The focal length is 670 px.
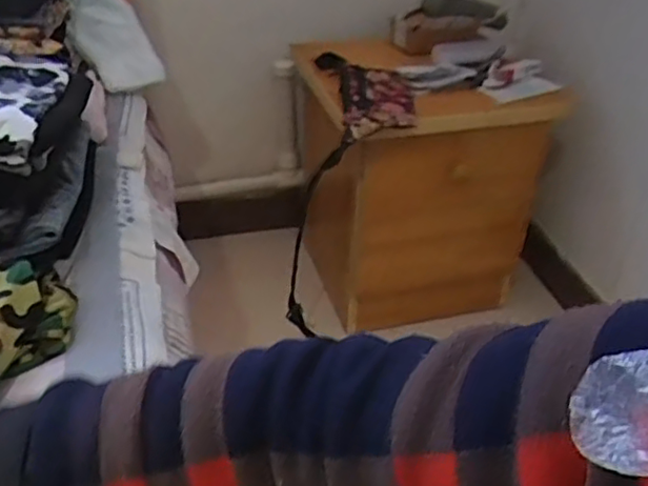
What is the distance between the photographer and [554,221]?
131.3 centimetres

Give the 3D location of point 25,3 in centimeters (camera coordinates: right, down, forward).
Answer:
(-39.2, -31.5, 88.5)

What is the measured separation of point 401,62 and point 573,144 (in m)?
0.34

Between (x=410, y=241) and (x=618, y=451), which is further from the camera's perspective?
(x=410, y=241)

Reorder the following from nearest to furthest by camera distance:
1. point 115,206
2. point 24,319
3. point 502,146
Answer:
point 24,319, point 115,206, point 502,146

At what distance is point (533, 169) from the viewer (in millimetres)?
1212

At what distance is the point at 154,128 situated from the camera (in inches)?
42.89

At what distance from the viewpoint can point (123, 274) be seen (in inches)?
28.12

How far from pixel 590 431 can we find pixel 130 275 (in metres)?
0.59

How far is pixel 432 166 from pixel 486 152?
100 millimetres

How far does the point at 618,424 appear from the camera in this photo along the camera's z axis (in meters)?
0.19

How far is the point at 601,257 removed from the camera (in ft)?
4.56

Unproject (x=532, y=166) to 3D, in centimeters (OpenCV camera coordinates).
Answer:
(37.4, -13.7, 120.6)

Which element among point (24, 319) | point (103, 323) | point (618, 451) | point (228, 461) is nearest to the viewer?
point (618, 451)

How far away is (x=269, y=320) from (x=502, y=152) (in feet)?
2.09

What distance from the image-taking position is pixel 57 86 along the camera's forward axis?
775mm

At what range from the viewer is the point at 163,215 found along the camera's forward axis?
886 millimetres

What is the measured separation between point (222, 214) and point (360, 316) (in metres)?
0.40

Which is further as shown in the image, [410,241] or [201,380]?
[410,241]

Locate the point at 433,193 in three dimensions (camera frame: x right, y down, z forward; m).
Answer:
(0.185, -0.084, 1.133)

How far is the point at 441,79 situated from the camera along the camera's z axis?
44.73 inches

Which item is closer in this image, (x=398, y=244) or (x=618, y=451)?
(x=618, y=451)

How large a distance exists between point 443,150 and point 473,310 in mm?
413
